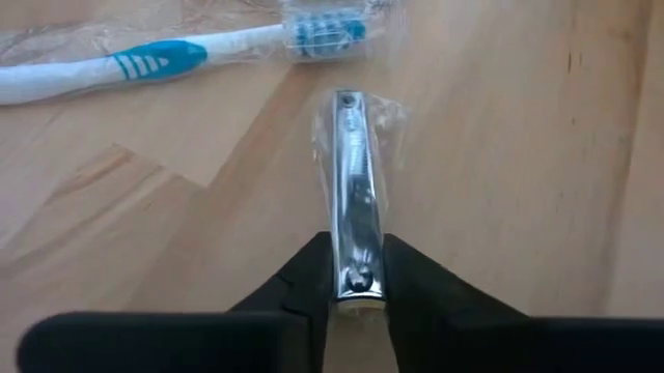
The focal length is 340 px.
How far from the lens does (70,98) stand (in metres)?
0.13

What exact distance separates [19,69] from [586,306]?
0.21 meters

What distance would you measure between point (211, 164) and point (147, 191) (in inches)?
0.92

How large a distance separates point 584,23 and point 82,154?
8.84 inches

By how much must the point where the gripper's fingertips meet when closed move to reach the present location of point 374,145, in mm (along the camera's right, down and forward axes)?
(6, -34, 16)

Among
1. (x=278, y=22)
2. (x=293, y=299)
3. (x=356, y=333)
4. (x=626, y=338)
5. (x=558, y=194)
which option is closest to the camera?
(x=626, y=338)

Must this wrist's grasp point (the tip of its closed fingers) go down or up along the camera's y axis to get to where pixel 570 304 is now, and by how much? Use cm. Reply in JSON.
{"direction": "down", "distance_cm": 2.0}

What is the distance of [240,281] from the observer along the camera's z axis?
0.352ft

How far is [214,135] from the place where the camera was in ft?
0.41

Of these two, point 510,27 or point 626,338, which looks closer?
point 626,338

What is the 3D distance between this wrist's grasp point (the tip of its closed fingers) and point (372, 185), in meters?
0.02

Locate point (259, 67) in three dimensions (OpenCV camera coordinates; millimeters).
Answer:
(-29, -50, 139)

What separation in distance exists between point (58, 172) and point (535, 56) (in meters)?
0.20

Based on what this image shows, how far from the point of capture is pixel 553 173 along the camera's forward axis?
127 mm

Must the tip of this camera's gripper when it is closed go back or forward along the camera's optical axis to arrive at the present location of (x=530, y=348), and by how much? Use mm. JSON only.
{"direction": "back", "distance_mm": 70}

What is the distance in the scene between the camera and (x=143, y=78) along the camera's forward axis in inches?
5.16

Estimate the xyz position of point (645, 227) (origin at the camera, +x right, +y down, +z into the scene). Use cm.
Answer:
(11.5, 1.4, 12.1)

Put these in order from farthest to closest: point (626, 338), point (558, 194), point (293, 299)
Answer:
point (558, 194) → point (293, 299) → point (626, 338)

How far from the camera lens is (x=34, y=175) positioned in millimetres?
117

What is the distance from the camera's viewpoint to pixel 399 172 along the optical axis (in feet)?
0.41

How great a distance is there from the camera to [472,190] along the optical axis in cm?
12.3

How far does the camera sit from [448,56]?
0.481 feet

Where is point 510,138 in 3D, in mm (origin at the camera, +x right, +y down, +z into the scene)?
(72, -20, 132)

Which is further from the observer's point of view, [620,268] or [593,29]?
[593,29]

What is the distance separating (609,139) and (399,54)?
0.09 metres

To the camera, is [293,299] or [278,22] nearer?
[293,299]
